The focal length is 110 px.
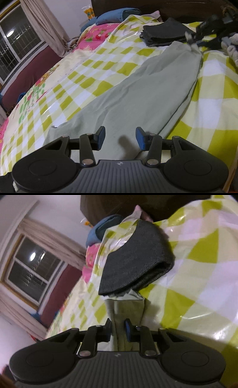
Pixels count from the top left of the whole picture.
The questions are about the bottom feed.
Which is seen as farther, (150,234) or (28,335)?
(28,335)

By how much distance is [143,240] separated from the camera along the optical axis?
9.71 inches

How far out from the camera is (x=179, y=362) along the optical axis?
0.146ft

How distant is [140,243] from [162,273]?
11.6 centimetres

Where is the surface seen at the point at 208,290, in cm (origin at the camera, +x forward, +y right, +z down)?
(9.8, 10.8, -0.4)

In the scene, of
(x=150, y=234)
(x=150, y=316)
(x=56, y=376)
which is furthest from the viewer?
(x=150, y=234)

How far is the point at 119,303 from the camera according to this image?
0.490ft

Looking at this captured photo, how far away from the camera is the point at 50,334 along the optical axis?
3.583 ft

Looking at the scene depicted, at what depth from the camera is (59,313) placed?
1.198 meters

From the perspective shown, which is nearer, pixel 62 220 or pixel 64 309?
pixel 64 309

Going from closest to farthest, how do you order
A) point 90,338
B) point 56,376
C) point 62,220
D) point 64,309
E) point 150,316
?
1. point 56,376
2. point 90,338
3. point 150,316
4. point 64,309
5. point 62,220

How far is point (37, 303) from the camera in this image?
226.8 cm

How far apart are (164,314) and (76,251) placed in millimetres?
2201

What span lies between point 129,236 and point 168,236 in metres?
0.188

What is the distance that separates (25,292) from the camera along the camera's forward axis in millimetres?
2100

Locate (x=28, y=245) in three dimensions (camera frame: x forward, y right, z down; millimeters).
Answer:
(1790, -2079, -1159)

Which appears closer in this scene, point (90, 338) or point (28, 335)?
point (90, 338)

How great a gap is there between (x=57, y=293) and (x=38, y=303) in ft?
2.533

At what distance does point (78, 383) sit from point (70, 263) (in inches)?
88.18

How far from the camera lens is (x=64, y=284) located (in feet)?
6.954

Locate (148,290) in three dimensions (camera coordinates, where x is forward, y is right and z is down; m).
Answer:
(0.209, 0.062, -0.007)

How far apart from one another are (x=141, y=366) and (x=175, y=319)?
0.112 meters

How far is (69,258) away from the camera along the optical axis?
6.421 feet
